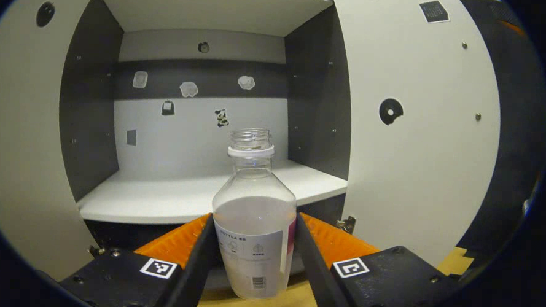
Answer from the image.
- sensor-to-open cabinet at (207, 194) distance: 30.8 cm
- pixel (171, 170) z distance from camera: 43.9 cm
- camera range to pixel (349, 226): 33.0 cm
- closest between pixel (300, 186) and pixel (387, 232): Pixel (387, 232)
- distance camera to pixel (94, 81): 23.7 cm
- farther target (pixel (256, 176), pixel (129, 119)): Pixel (129, 119)
